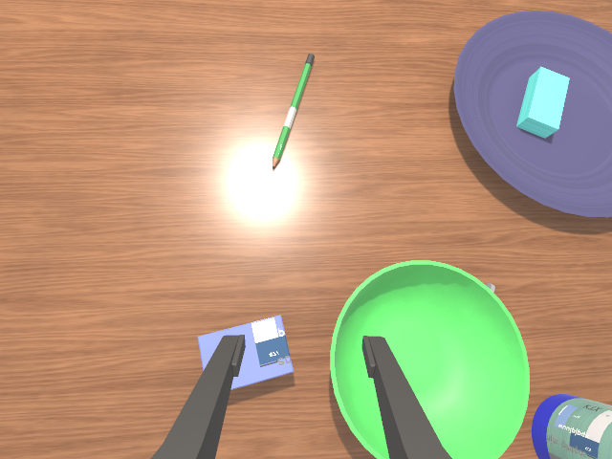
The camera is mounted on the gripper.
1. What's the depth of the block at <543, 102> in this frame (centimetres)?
31.9
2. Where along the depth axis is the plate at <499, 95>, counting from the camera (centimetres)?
33.7
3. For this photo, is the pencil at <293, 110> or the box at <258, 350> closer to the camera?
box
